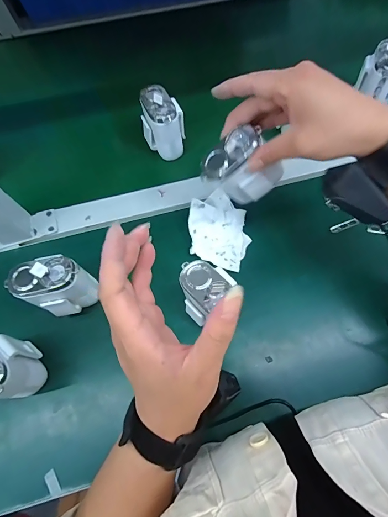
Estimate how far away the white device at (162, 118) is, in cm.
44.1
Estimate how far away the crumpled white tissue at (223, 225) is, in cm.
42.1
